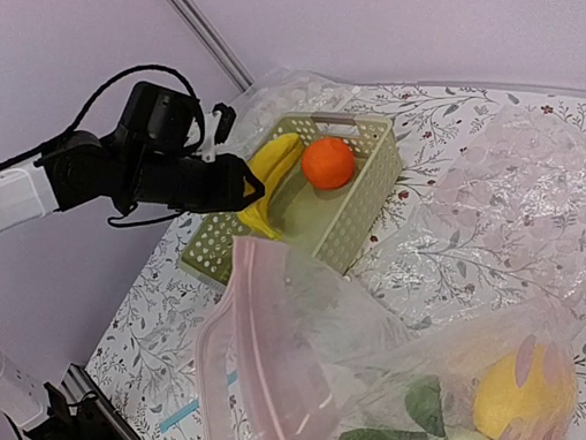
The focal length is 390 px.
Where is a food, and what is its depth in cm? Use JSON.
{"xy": [328, 160], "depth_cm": 53.1}
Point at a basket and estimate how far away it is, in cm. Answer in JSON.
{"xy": [343, 209], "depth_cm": 43.8}
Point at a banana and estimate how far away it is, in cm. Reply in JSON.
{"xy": [276, 157], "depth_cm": 57.3}
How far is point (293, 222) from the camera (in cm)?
57.7
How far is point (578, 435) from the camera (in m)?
0.256
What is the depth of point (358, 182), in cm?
44.2
